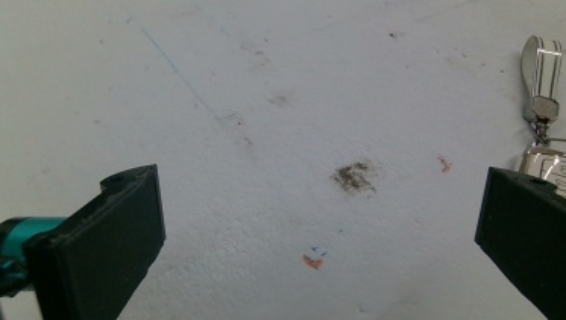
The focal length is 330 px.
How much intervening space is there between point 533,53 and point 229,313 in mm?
268

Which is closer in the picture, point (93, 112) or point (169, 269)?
point (169, 269)

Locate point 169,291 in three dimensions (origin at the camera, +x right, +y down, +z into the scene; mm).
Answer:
(-48, 55, 138)

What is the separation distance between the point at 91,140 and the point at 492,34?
1.051 ft

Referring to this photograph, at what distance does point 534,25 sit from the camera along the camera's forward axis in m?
0.295

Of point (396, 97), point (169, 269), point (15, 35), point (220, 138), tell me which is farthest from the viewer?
point (15, 35)

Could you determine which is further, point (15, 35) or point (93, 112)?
point (15, 35)

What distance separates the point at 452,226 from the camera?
162 mm

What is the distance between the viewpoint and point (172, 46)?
9.82 inches

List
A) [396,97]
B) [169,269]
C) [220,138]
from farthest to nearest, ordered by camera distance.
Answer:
[396,97]
[220,138]
[169,269]

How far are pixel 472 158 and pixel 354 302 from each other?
115mm

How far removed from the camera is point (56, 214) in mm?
158

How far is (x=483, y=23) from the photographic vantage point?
29.3 centimetres

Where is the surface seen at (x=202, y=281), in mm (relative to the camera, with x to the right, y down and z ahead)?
(-35, 52, 141)

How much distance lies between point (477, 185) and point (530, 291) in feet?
0.379

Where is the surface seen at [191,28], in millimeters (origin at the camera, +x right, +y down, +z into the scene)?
(-74, -107, 267)

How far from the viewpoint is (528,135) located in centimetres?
20.5

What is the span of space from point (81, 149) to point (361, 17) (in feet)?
0.793

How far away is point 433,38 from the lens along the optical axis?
27.2 centimetres

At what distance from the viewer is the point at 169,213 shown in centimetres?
16.1

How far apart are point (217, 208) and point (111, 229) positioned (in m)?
0.095

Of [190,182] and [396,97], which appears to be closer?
[190,182]

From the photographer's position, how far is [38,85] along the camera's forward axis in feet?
0.708
